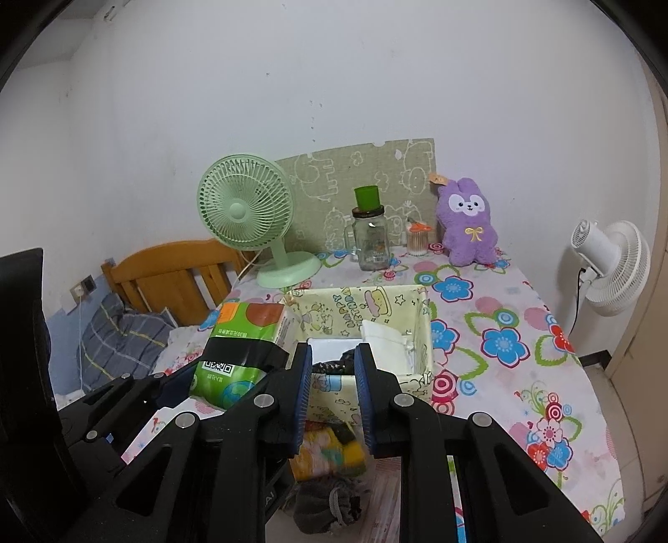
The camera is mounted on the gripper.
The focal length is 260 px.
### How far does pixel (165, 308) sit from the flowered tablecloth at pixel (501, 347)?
46.1 inches.

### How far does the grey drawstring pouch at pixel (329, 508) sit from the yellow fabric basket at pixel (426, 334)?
7.6 inches.

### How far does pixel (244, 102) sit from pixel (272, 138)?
5.7 inches.

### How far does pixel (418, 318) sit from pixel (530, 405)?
7.5 inches.

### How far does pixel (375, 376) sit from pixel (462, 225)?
20.7 inches.

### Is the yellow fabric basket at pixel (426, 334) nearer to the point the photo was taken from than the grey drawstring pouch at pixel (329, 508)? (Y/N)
N.

